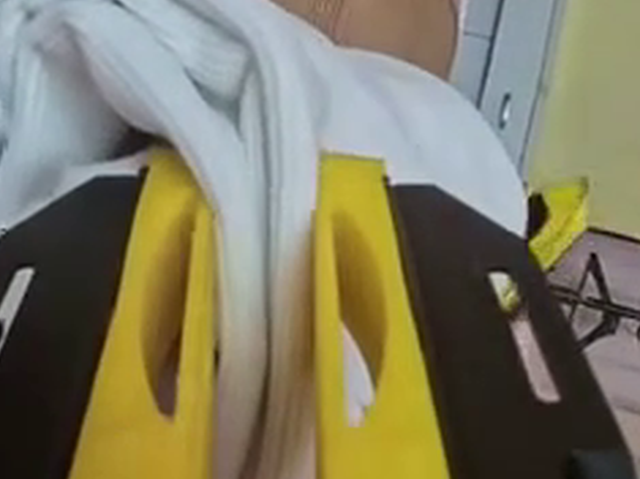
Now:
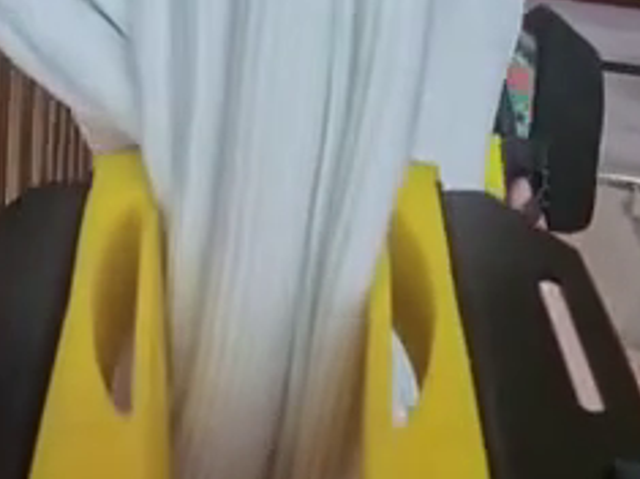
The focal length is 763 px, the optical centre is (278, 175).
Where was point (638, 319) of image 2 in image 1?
out of view
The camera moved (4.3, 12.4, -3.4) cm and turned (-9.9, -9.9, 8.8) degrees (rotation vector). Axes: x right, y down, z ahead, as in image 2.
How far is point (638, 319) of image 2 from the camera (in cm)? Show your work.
In image 1: out of view, so can't triangulate
Estimated depth ≈ 278.0 cm
